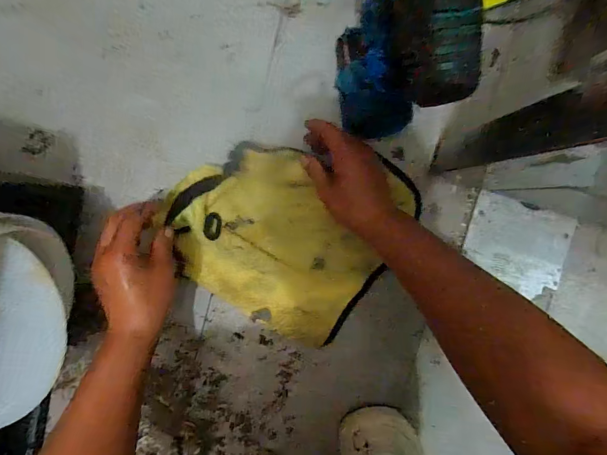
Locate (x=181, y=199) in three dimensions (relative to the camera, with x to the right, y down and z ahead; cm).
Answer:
(-14.1, -3.2, 38.8)

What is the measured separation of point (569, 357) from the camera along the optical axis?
8.14 inches

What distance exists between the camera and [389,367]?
444 millimetres

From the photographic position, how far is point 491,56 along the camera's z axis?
0.417m

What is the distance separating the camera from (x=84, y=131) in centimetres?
40.8

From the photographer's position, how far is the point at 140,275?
11.68 inches

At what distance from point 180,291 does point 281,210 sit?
162 mm

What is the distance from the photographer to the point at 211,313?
0.421 m

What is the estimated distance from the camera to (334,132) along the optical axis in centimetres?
32.8

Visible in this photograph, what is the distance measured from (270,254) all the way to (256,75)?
217 millimetres

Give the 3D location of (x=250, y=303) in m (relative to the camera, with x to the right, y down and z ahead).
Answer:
(-0.065, 0.094, 0.412)

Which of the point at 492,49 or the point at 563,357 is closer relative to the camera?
the point at 563,357

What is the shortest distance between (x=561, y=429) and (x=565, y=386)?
2.5 cm

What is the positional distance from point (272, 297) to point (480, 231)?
27.3cm

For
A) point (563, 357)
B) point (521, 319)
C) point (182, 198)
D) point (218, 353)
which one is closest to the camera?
point (563, 357)

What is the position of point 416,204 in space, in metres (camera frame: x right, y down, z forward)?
(0.140, -0.029, 0.415)

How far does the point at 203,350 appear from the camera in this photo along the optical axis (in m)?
0.426

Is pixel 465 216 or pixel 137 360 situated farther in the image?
pixel 465 216

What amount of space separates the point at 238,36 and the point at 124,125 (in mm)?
176

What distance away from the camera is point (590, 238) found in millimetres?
434

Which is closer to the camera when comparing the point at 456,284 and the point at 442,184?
the point at 456,284

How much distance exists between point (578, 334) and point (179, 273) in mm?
521

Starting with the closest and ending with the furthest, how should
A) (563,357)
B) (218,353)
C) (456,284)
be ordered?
(563,357)
(456,284)
(218,353)
